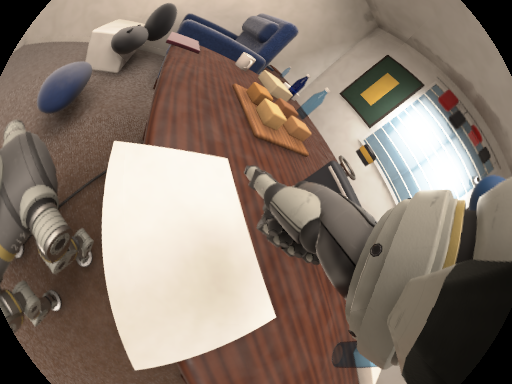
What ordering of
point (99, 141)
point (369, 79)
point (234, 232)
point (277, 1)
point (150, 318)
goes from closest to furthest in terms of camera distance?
point (150, 318)
point (234, 232)
point (99, 141)
point (277, 1)
point (369, 79)

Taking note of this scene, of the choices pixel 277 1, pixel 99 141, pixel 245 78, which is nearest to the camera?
pixel 245 78

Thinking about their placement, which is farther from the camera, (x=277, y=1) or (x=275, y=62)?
(x=275, y=62)

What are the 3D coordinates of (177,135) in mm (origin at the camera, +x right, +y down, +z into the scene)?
(-134, -97, 257)

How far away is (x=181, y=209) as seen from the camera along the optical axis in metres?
0.200

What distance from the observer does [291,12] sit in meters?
1.507

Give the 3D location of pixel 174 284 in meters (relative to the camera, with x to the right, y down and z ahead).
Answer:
(-0.087, 0.099, 0.148)

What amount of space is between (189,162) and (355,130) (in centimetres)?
292.4

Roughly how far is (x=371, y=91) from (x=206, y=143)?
10.327ft

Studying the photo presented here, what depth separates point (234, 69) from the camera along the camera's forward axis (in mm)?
668

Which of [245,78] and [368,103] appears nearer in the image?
[245,78]

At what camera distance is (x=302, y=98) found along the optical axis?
315.4 cm

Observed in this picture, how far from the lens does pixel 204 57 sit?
0.541 m

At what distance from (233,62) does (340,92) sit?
266.9 centimetres

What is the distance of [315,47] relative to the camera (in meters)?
2.179

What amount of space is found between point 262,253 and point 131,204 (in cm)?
19.7

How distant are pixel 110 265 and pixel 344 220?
0.648 feet

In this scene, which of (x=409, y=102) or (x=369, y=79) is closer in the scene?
(x=409, y=102)

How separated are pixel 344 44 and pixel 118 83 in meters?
3.761

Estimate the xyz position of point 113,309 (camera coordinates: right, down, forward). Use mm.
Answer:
(-136, 112, 91)

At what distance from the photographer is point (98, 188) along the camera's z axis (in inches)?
25.17

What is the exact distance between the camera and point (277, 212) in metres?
0.092

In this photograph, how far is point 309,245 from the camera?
0.238 ft
